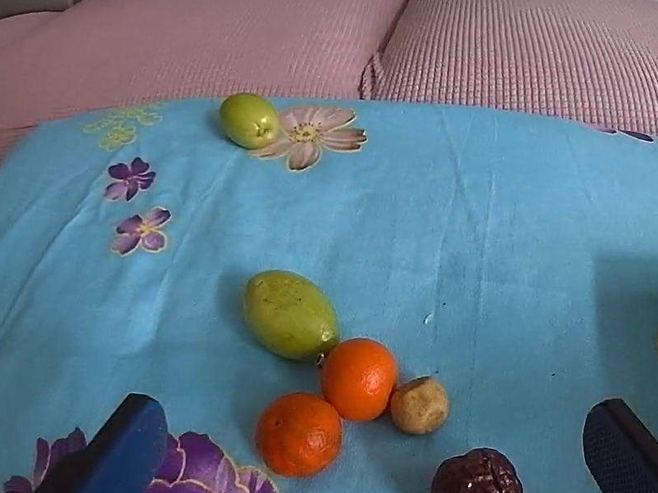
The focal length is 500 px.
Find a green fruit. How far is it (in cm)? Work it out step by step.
Position in the image: (291, 314)
Edges: (254, 337), (323, 293)
Apparent size = √((323 − 254)² + (337 − 293)²) = 82 px
Real size ≈ 3.8 cm
Depth = focal length × real size ÷ apparent size = 500 × 3.8 ÷ 82 = 23.2 cm
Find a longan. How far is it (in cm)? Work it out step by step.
Position in the image: (419, 404)
Edges: (391, 417), (447, 397)
Apparent size = √((447 − 391)² + (417 − 397)²) = 59 px
Real size ≈ 2.5 cm
Depth = focal length × real size ÷ apparent size = 500 × 2.5 ÷ 59 = 21.2 cm
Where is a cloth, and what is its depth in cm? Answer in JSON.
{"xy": [486, 232], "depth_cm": 28.7}
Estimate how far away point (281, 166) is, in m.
0.340
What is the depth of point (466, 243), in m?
0.282
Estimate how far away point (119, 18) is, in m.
0.630
